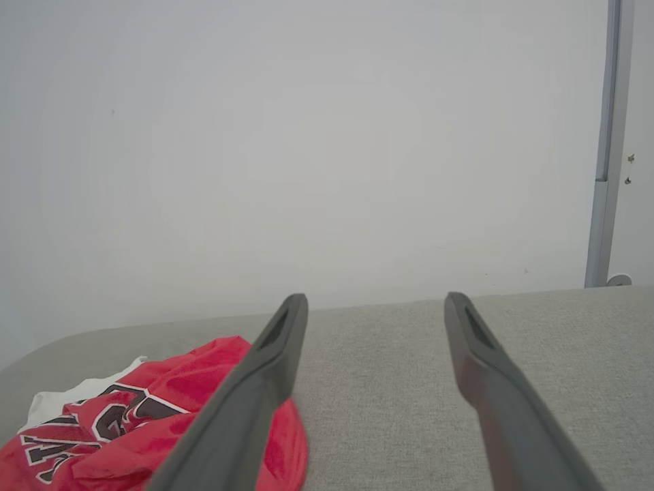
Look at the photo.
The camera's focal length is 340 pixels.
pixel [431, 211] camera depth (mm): 560
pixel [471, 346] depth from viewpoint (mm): 80
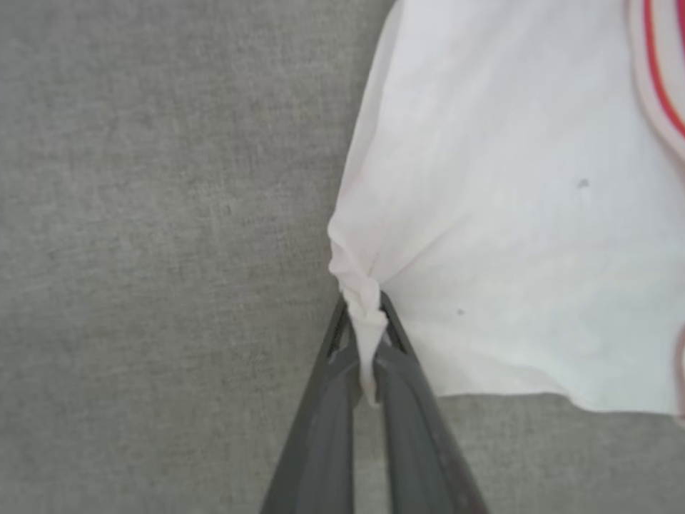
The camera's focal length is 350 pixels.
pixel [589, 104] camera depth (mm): 90
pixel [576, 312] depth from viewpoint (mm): 95
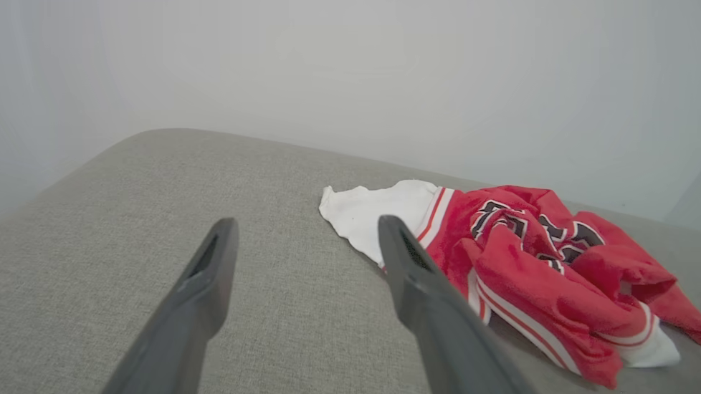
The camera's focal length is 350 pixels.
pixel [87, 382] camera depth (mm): 192
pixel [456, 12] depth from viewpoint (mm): 568
